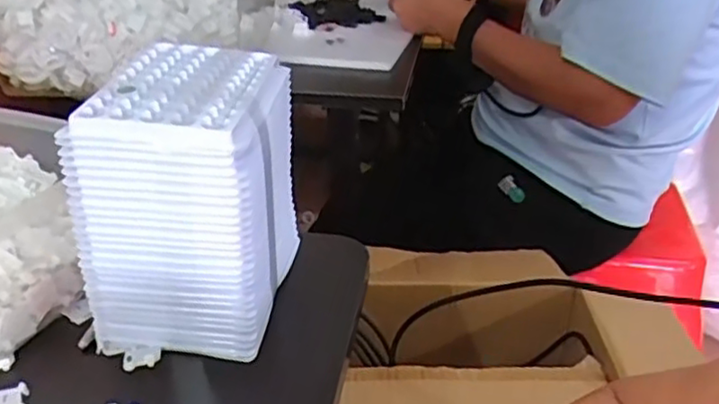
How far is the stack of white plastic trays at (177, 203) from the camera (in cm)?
41.8
